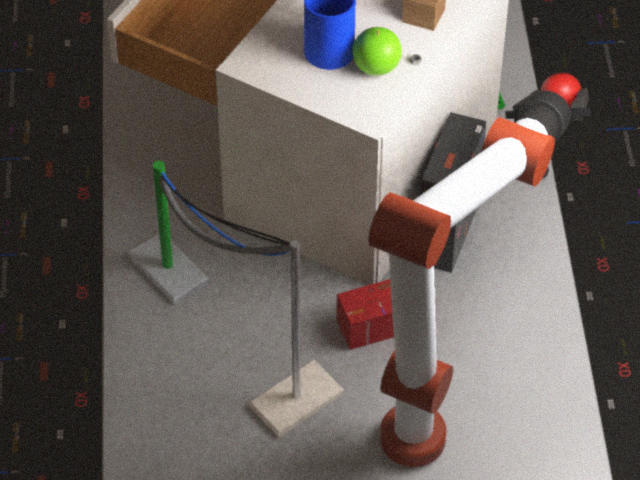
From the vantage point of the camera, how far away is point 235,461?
3.015 m

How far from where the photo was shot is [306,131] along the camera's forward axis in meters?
3.037

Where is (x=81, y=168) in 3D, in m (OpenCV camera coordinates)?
(-0.517, -0.155, 4.298)

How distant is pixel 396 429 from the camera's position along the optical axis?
2.996 m

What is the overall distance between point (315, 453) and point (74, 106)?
1.617 metres

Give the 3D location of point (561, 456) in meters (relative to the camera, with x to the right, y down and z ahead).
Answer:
(0.368, 0.330, 3.021)

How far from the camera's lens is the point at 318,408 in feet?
10.061

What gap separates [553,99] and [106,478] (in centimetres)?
88.2

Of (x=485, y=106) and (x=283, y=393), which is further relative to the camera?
(x=485, y=106)

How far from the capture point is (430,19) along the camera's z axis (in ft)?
10.135

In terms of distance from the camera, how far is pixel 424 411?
293.2 centimetres

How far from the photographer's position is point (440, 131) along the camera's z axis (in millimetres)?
3201

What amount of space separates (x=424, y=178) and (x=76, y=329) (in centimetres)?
116.1

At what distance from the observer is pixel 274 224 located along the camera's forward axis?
325.5 cm

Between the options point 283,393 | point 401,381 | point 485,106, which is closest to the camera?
point 401,381

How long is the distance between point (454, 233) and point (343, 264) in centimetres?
19.3

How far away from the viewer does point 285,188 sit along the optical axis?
316.9cm

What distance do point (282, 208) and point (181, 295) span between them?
0.215m

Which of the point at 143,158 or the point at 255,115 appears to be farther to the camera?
the point at 143,158

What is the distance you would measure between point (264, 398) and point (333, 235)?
0.299 meters

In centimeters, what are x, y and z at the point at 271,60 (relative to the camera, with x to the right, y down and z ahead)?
(-7.5, -27.7, 306.5)

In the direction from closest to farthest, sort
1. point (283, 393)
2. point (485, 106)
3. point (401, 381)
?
point (401, 381)
point (283, 393)
point (485, 106)
